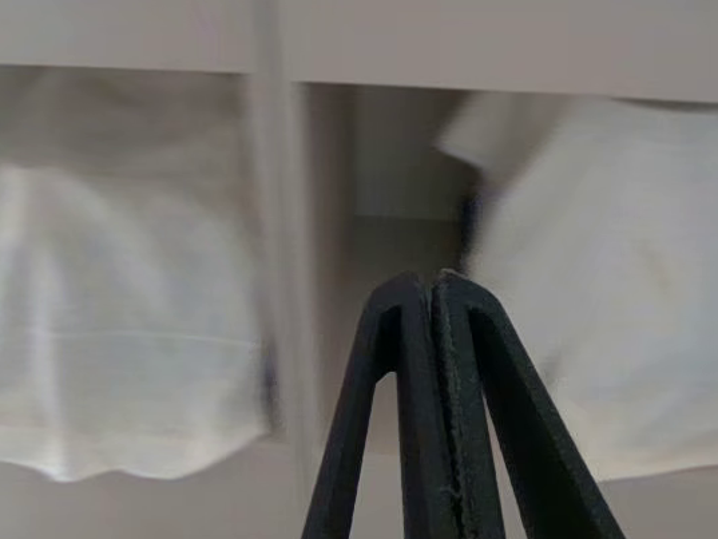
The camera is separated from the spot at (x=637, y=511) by 82 cm.
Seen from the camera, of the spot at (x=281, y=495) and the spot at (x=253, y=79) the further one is the spot at (x=281, y=495).
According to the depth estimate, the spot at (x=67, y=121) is 80 cm from the camera.
